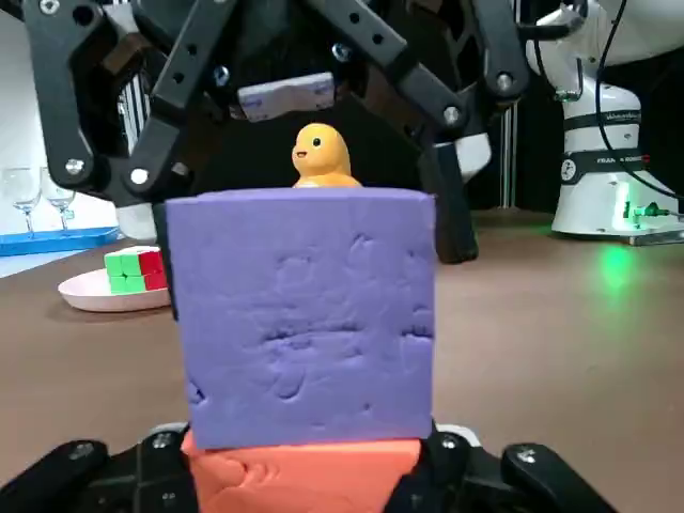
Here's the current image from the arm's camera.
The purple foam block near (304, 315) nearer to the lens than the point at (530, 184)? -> Yes.
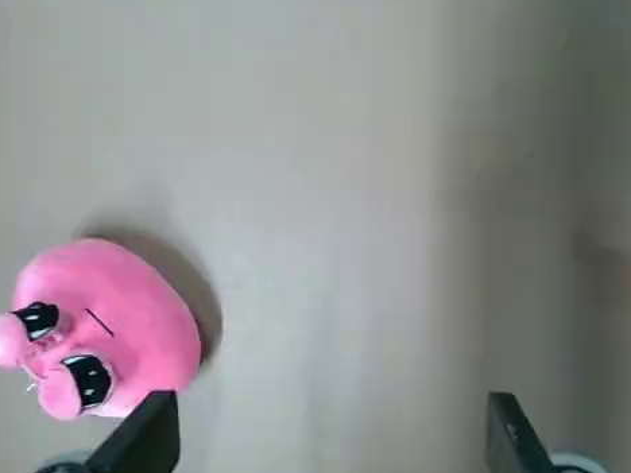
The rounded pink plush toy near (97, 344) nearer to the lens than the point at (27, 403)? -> Yes.
